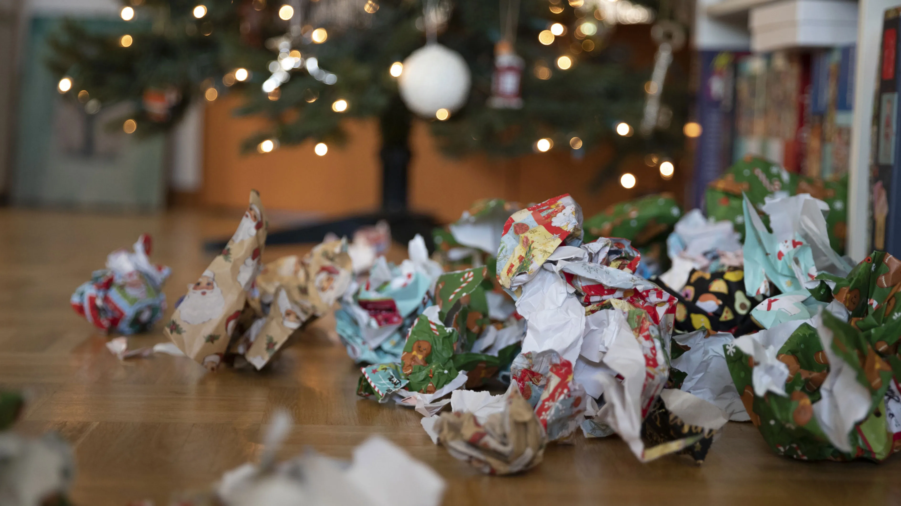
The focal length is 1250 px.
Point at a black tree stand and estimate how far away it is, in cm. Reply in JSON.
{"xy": [389, 195], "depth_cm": 190.6}
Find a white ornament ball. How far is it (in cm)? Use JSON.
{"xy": [434, 80], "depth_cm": 160.0}
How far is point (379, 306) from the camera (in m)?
1.201
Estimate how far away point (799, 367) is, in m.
1.027
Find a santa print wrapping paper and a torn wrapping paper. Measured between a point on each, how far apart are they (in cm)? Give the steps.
Santa print wrapping paper: at (221, 292), depth ≈ 113.0 cm
Torn wrapping paper: at (595, 336), depth ≈ 105.0 cm
Offset in the image plane ≈ 33.1 cm
Depth offset = 113.0 − 105.0 = 8.0 cm
Straight-line distance = √(offset in the image plane² + depth offset²) = √(33.1² + 8.0²) = 34.1 cm
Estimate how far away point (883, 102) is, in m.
1.189
